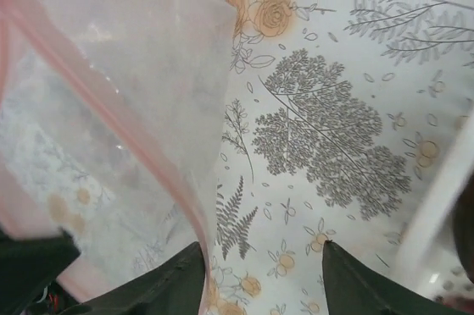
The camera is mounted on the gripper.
The lateral move that lines the hand up with the bag at <118, 61> is thirteen centimetres left.
Looking through the camera, the bag at <118, 61> is about thirty centimetres away.
